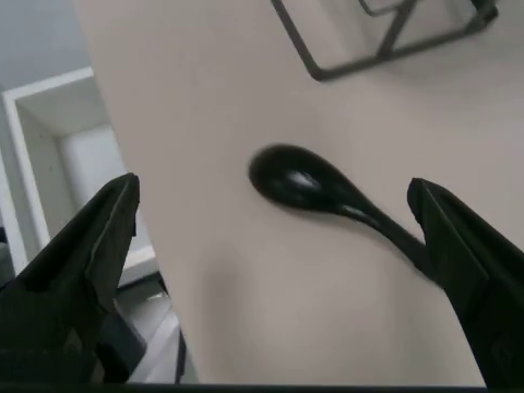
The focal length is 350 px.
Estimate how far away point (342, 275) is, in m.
0.186
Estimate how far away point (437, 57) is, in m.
0.241
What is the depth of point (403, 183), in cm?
20.9
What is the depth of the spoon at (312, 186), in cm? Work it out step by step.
Physical size: about 9.6 cm
Edges: (254, 158), (412, 235)
Size in the image = sqrt((412 - 254)^2 + (235 - 158)^2) = 176 px
Distance from the camera = focal length * physical size / size in the image = 350 * 9.6 / 176 = 19.1 cm
